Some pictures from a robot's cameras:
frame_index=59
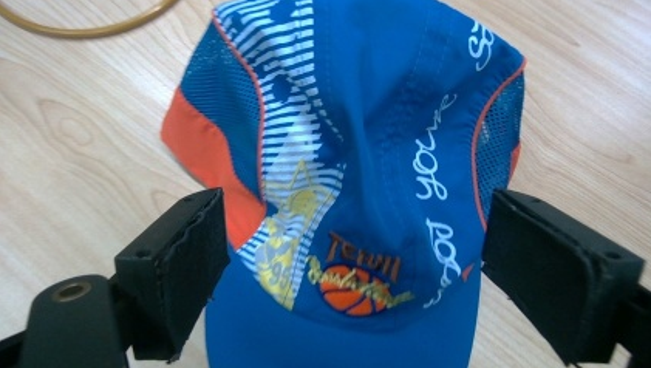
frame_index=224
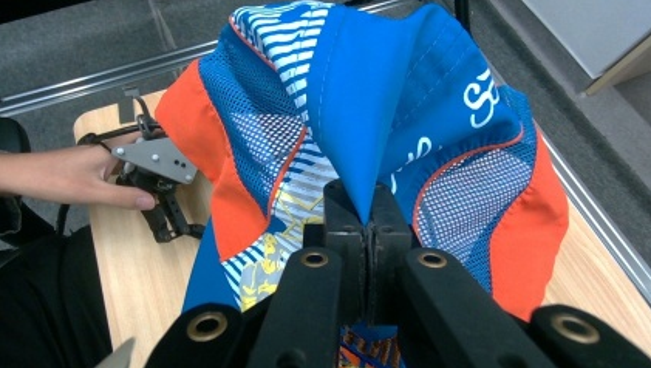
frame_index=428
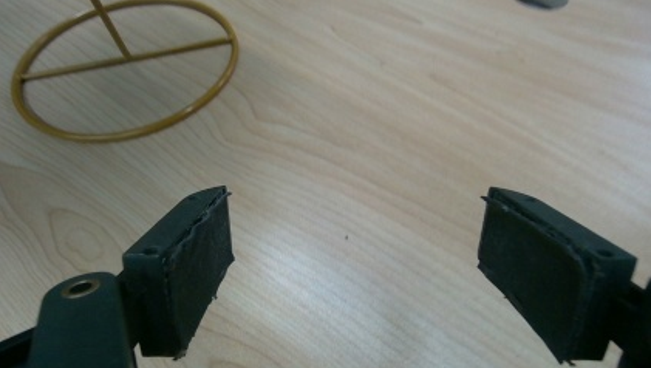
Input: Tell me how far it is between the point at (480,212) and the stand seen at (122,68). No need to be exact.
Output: I get 26 centimetres.
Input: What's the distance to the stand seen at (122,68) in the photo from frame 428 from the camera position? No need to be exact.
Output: The depth is 25 centimetres.
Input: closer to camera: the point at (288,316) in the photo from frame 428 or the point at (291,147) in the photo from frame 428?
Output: The point at (288,316) in the photo from frame 428 is nearer.
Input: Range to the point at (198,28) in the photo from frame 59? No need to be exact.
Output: 23 centimetres, roughly.
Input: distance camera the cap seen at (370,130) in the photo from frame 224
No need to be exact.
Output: I'd estimate 10 centimetres.
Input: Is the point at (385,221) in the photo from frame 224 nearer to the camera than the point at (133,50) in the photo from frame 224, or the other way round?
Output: The point at (385,221) in the photo from frame 224 is nearer the lens.
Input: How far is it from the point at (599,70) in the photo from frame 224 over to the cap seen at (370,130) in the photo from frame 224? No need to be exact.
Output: I'd say 156 centimetres.
